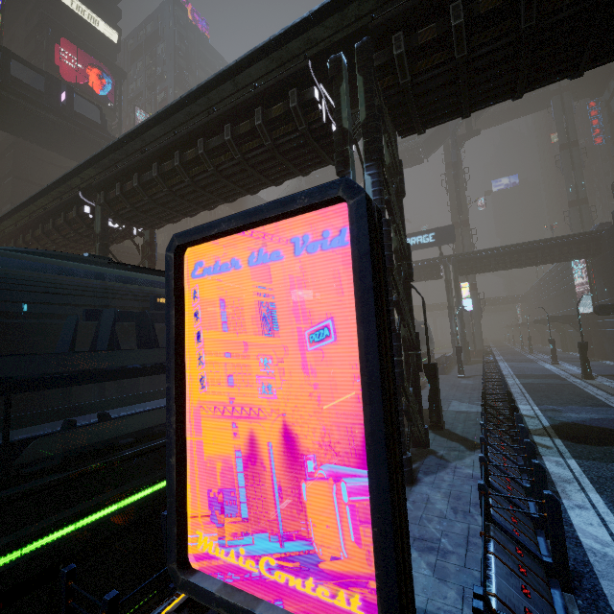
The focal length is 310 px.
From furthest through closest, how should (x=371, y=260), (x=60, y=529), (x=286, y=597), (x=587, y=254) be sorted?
1. (x=587, y=254)
2. (x=60, y=529)
3. (x=286, y=597)
4. (x=371, y=260)

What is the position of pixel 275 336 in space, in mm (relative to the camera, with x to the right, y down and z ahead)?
(-986, 926, 9711)

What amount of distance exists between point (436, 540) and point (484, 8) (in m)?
11.1

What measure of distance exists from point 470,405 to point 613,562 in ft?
36.5

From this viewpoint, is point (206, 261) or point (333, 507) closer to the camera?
point (333, 507)

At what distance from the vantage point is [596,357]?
34281 mm

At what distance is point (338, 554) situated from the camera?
17.0ft

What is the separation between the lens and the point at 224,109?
10539mm

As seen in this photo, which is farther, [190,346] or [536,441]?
[536,441]

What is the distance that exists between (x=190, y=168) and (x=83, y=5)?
4822cm

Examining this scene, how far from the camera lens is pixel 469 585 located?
14.4 ft

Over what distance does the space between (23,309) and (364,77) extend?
89.2 ft

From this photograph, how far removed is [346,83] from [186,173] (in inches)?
266

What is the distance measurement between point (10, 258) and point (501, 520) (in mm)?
8206

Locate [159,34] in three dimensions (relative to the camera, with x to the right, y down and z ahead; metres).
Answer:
(-24.54, -45.48, 51.16)

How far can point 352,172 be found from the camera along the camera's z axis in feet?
28.6

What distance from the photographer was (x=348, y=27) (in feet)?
27.7

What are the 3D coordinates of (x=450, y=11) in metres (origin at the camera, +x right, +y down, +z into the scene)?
(3.34, -6.86, 7.14)

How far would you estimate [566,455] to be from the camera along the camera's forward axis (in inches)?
341

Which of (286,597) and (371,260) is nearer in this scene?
(371,260)

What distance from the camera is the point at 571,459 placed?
8406 mm

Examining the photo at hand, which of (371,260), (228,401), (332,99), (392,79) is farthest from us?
(332,99)

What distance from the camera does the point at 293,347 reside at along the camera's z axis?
9367mm
